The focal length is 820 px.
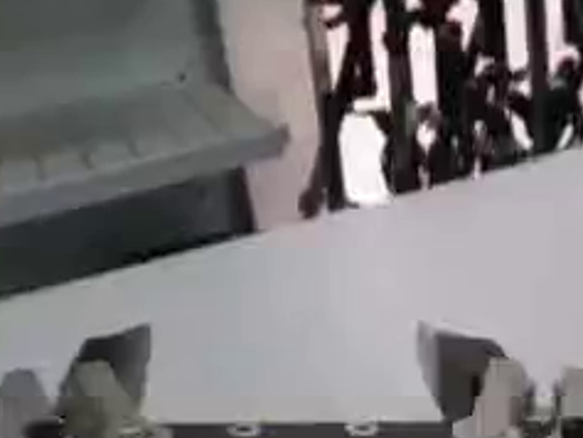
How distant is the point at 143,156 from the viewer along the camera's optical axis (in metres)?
0.989

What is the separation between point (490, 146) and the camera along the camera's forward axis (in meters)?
1.291

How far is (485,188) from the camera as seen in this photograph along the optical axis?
0.595 metres

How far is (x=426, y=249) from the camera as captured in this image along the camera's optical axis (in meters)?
0.510

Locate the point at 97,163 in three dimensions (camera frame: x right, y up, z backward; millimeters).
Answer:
(-242, 69, -996)

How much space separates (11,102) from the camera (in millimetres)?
1231

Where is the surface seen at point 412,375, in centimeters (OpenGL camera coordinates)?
(5.5, -7.2, -38.9)

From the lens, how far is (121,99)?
1252 mm

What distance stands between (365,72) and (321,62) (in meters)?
0.418

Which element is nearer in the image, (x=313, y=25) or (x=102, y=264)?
(x=313, y=25)

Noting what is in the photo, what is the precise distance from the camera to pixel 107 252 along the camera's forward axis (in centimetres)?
131.8

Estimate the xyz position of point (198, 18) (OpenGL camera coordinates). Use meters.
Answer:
(-0.153, 0.326, -1.294)

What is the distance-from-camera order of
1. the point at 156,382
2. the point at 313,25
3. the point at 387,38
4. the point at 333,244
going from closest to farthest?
the point at 156,382 → the point at 333,244 → the point at 313,25 → the point at 387,38

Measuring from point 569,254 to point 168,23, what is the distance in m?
0.938

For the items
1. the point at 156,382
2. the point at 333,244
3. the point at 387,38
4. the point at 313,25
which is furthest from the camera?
the point at 387,38

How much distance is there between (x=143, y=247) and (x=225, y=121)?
0.328 m

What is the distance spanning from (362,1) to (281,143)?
0.337 metres

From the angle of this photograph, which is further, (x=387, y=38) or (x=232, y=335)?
(x=387, y=38)

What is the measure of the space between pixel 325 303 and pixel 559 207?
18.5 centimetres

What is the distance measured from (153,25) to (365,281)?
0.906 m

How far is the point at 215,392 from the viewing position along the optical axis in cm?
39.5

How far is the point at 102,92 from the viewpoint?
4.197 feet

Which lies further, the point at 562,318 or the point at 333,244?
the point at 333,244
